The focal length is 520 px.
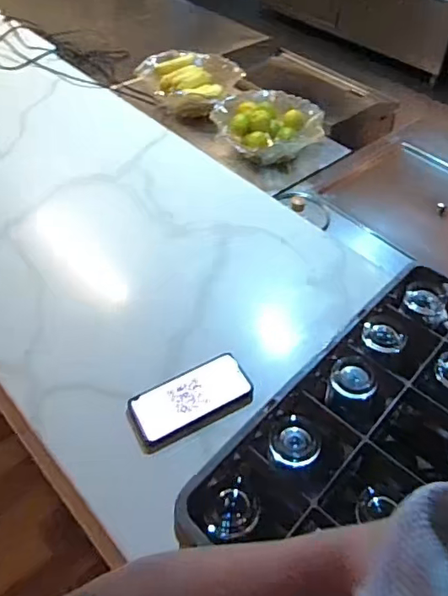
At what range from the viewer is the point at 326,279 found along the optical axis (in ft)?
2.98

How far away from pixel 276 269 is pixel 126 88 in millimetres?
1003

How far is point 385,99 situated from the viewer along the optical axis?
165.1 cm

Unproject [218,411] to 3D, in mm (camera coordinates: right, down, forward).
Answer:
(-3, 157, 742)

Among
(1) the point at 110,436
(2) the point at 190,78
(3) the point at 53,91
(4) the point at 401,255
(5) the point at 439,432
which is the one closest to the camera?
(5) the point at 439,432

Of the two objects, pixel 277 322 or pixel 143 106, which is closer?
pixel 277 322

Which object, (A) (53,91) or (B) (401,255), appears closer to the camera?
(B) (401,255)

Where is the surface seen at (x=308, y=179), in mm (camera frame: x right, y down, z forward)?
(228, -316, 1342)

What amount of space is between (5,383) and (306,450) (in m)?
0.46

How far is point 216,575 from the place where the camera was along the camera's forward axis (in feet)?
1.17

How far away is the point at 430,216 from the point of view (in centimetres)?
127.7

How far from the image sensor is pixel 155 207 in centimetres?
104.2

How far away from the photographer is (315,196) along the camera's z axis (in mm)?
1225

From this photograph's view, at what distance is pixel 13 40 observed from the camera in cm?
157.5

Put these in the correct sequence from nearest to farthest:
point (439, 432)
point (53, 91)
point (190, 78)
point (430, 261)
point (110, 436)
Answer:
point (439, 432)
point (110, 436)
point (430, 261)
point (53, 91)
point (190, 78)

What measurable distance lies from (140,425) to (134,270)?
297mm

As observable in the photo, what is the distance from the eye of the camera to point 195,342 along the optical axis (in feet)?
2.67

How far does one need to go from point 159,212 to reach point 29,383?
1.373 feet

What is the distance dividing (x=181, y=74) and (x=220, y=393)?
112.6 cm

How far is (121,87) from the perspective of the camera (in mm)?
1627

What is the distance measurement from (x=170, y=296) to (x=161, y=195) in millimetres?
292

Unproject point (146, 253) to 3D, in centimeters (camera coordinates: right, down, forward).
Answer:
(-13.5, -8.3, 94.8)

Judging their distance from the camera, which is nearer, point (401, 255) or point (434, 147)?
point (401, 255)
